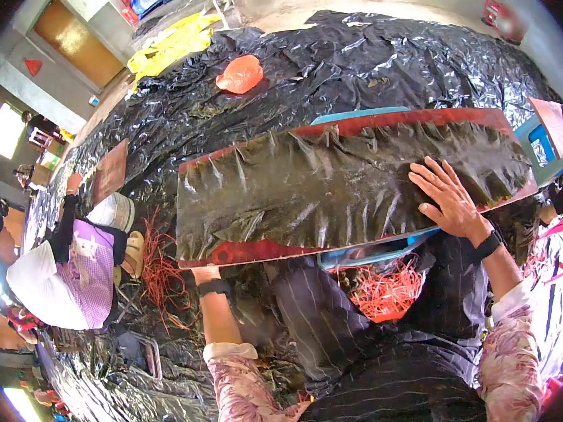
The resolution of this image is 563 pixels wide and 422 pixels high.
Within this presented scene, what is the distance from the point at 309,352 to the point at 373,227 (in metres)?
0.266

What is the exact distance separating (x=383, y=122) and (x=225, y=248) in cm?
39.5

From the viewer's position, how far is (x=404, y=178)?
343 mm

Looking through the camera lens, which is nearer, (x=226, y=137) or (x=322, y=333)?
(x=322, y=333)

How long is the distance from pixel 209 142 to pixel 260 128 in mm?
283

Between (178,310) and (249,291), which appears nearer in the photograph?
(249,291)

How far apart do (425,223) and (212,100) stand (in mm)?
1236

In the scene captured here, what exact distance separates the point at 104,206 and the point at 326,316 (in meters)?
1.138

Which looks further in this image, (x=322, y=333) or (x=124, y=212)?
(x=124, y=212)

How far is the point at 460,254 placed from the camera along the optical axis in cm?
32.3

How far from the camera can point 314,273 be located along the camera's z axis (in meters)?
0.408

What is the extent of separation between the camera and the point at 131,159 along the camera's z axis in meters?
1.171

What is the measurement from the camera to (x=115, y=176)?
0.685 metres

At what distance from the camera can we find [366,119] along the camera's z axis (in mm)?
391

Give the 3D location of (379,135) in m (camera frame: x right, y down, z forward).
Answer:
(0.187, -0.144, 0.365)

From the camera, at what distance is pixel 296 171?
1.304ft

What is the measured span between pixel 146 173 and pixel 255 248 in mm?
1083

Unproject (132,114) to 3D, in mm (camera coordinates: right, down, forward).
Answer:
(-1205, -774, 1313)

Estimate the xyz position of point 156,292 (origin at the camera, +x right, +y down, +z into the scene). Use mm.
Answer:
(-602, 396, 869)

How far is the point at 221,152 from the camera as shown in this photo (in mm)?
455

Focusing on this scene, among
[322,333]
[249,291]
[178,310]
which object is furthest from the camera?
[178,310]

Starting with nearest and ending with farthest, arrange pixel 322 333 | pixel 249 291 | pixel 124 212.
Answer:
pixel 322 333 < pixel 249 291 < pixel 124 212

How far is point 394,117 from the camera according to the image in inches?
14.80
